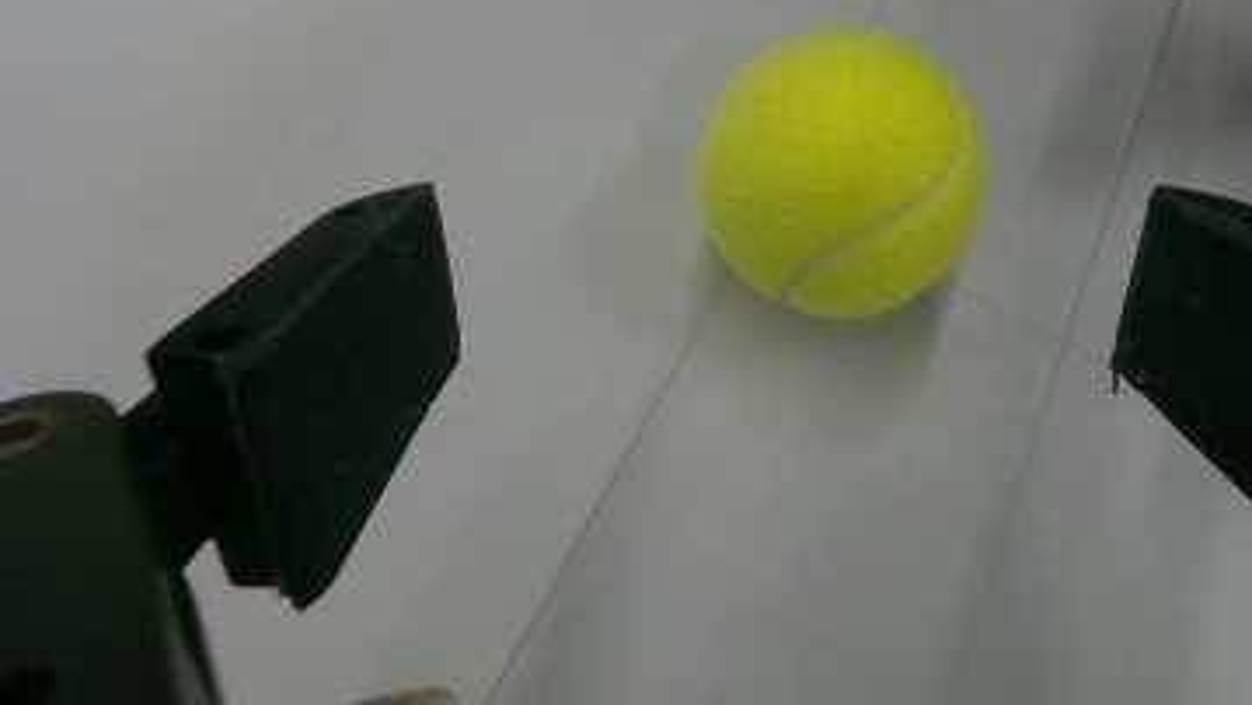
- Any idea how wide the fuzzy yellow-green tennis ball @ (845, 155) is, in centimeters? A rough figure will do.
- 6 cm
